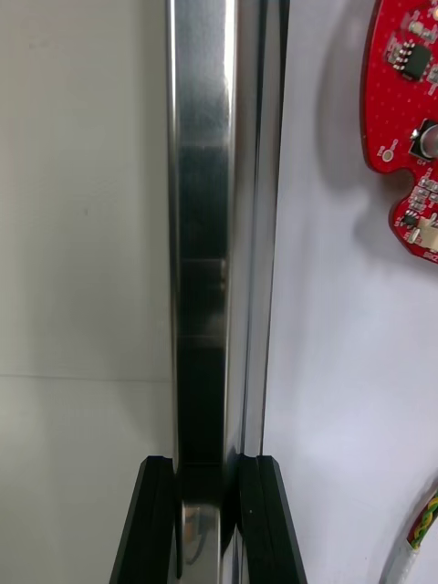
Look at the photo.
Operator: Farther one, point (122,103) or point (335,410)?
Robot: Point (335,410)
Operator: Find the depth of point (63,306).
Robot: 4.0 inches
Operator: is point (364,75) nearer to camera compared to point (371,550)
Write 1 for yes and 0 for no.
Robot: 1
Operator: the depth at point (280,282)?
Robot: 3.8 inches
